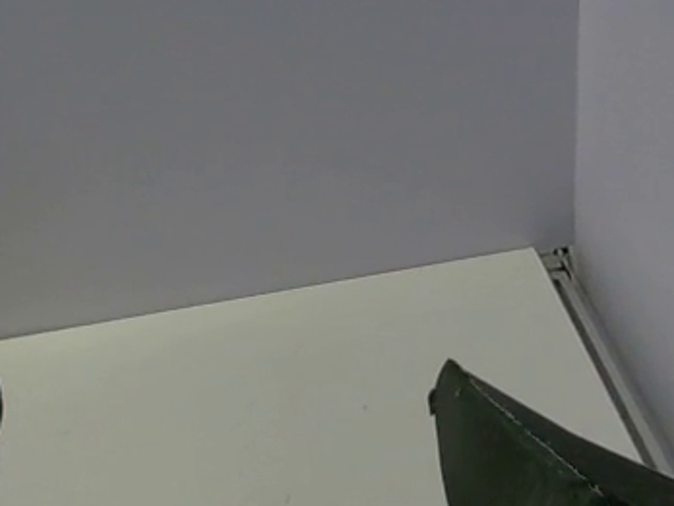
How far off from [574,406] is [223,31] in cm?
46.3

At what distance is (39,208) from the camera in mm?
807

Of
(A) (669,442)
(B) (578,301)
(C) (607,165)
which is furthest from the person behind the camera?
(B) (578,301)

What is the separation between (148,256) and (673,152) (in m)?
0.534

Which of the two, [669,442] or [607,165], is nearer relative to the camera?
[669,442]

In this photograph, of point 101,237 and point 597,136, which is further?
point 101,237

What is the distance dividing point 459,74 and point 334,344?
294 mm

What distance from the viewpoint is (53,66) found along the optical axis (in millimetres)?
720

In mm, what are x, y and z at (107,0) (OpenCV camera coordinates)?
(-212, -232, 691)

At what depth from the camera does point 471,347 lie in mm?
763

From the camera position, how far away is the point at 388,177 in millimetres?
821

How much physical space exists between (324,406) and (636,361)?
288 millimetres

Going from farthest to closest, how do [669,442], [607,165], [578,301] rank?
1. [578,301]
2. [607,165]
3. [669,442]

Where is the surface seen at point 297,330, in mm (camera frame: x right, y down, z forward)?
(-44, 84, 821)

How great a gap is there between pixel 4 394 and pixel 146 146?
12.63 inches

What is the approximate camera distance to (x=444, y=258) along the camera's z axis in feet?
2.905

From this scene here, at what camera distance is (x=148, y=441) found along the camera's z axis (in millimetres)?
722

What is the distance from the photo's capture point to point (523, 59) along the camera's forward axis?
0.760m

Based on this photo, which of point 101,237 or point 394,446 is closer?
point 394,446

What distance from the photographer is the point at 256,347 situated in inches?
31.90

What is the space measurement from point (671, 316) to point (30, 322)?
689 mm

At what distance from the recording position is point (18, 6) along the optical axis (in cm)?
68.4

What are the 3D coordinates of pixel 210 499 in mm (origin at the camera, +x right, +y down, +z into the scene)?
(-112, 218, 656)
